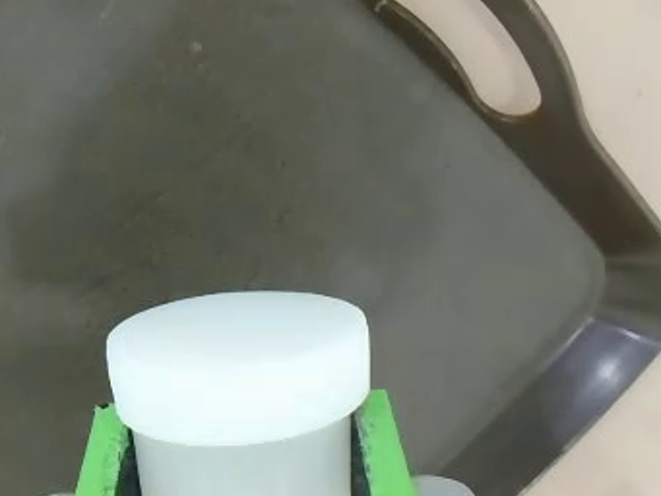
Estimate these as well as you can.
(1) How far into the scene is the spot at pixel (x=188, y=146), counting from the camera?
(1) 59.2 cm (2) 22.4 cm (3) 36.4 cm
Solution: 2
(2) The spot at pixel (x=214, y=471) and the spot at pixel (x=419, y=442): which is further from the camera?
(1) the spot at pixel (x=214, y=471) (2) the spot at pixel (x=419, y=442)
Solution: 2
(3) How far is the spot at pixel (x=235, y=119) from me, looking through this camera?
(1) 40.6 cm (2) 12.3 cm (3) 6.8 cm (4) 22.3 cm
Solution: 4
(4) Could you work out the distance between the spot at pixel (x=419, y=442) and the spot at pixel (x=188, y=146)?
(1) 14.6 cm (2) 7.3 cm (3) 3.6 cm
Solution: 1
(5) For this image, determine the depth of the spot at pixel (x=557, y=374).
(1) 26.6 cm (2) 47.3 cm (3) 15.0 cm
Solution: 1
